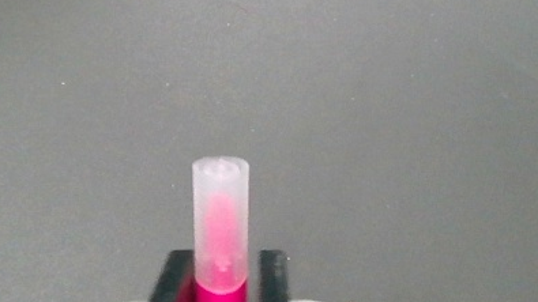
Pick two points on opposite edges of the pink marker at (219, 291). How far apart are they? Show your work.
Actual span ~ 1.3 cm
Opposite edges: (196, 291), (245, 291)
Span in pixels = 245 - 196 = 49 px
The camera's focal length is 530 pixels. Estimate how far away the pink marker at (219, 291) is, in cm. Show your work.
Depth = focal length * actual span / span in pixels = 530 * 1.3 / 49 = 14.1 cm
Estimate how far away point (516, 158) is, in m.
0.397
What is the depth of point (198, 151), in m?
0.335
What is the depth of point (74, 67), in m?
0.345
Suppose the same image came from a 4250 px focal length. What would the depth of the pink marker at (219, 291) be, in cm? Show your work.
Depth = focal length * actual span / span in pixels = 4250 * 1.3 / 49 = 112.8 cm
